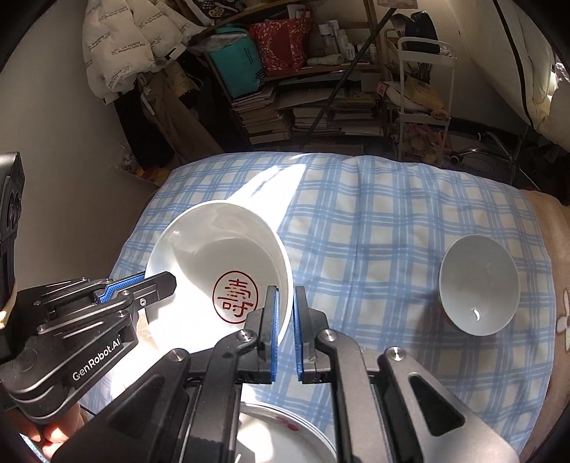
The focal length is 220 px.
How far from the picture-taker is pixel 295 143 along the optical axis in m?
0.984

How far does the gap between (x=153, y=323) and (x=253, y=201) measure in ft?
0.873

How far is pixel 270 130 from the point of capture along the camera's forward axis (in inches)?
37.93

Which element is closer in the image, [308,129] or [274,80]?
[274,80]

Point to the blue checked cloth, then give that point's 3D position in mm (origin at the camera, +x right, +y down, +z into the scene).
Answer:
(356, 220), at (99, -21, 291)

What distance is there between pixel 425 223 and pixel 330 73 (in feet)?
2.511

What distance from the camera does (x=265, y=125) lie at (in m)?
0.946

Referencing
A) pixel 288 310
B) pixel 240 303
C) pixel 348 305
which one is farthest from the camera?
pixel 348 305

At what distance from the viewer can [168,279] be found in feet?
0.471

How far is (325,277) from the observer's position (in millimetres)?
263

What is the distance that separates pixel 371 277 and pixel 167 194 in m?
0.492

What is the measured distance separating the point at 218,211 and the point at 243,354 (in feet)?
0.334

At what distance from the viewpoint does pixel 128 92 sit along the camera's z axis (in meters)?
0.611

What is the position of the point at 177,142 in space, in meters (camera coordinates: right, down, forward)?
(-0.527, -0.466, 0.930)

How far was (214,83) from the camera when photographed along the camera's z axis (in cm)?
80.8

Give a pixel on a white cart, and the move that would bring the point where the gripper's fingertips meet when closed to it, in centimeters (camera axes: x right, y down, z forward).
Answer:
[423, 92], offset (46.7, -51.9, 37.8)

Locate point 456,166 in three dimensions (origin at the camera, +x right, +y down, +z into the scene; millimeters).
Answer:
(791, -323, 741)

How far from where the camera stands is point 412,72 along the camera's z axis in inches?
22.89

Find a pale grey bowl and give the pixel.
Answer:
(479, 285)

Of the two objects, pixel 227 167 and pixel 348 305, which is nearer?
pixel 348 305
